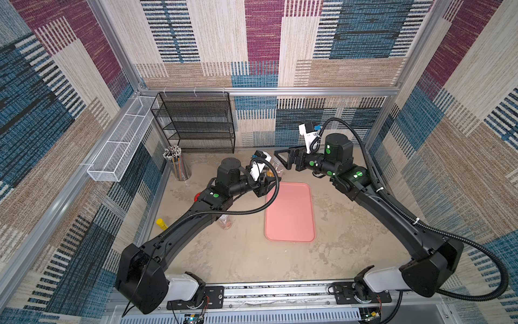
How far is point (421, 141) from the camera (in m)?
0.850
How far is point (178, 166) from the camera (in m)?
1.012
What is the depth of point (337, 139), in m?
0.538
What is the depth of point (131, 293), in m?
0.423
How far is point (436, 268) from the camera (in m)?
0.386
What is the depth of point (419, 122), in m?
0.854
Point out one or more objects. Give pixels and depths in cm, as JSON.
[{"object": "white wire mesh basket", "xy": [111, 164], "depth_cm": 71.6}, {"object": "cup of coloured pencils", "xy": [183, 171], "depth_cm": 104.7}, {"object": "black wire shelf rack", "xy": [192, 122], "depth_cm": 111.8}]
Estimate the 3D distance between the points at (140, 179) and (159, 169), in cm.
18.7
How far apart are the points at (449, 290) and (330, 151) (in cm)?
73.1
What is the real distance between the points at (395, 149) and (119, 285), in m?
1.182
